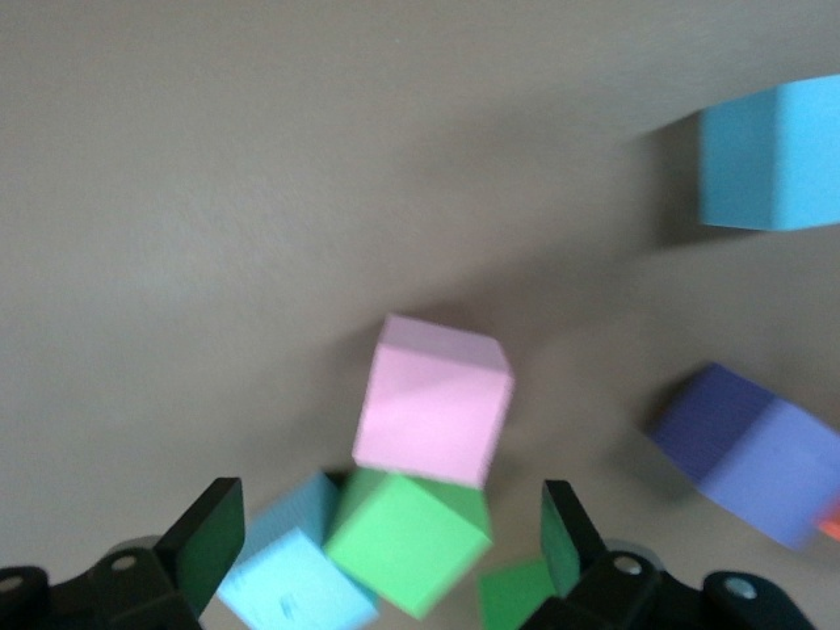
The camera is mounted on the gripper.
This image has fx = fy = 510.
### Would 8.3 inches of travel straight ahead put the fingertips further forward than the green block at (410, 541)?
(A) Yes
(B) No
A

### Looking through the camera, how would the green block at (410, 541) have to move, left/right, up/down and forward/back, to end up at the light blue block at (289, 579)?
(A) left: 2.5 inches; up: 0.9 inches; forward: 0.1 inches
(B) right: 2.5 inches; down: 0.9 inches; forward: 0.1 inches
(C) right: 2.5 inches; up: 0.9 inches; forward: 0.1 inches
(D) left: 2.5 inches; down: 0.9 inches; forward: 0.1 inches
D

